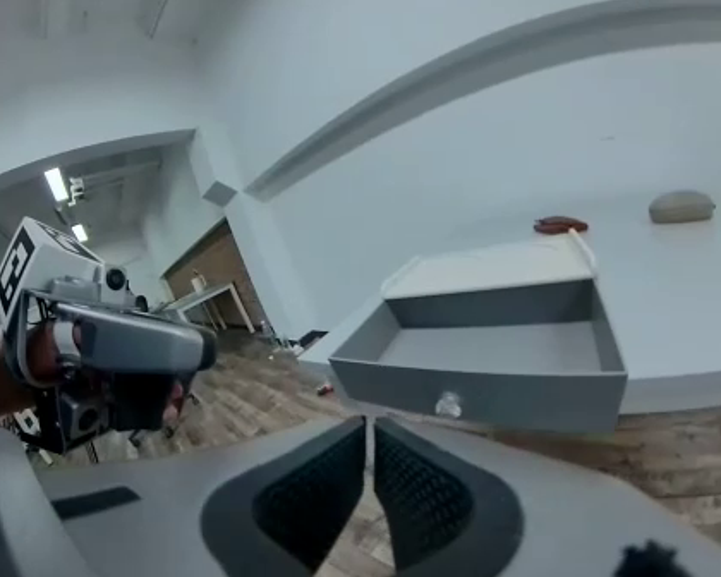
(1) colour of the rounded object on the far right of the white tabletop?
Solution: greyish beige
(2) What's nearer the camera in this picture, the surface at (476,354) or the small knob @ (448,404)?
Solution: the small knob @ (448,404)
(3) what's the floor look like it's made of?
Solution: It looks like wood planks or a wood-look laminate.
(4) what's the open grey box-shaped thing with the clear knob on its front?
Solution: a pulled-out drawer
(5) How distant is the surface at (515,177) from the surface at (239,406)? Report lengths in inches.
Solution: approximately 82.8 in
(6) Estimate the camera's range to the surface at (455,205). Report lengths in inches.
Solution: approximately 46.4 in
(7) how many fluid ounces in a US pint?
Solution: 16 fl oz
